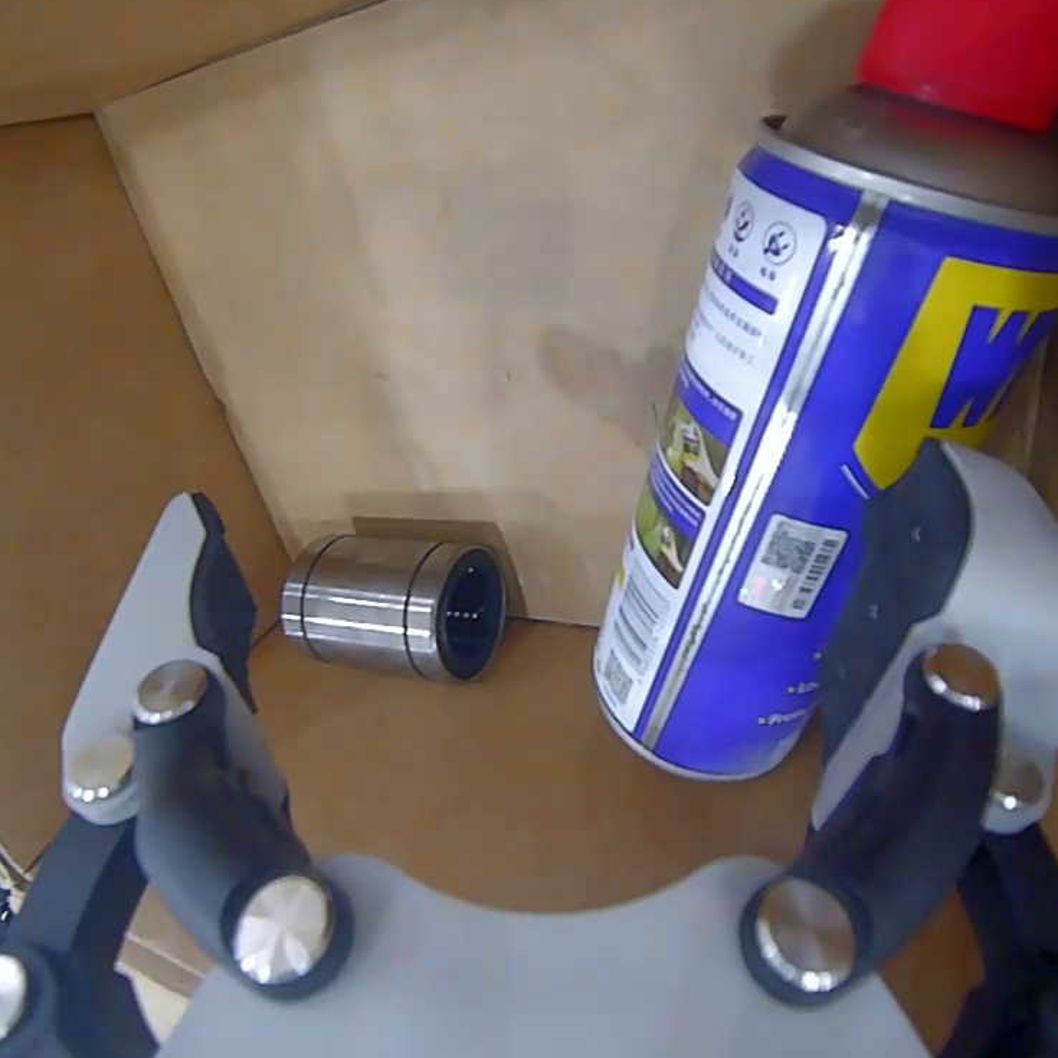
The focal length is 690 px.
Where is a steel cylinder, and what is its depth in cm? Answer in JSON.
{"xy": [392, 600], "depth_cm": 24.4}
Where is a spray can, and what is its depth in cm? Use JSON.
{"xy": [825, 418], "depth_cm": 12.2}
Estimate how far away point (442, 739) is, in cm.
23.6
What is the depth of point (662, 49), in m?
0.160
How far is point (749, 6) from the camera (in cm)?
14.9
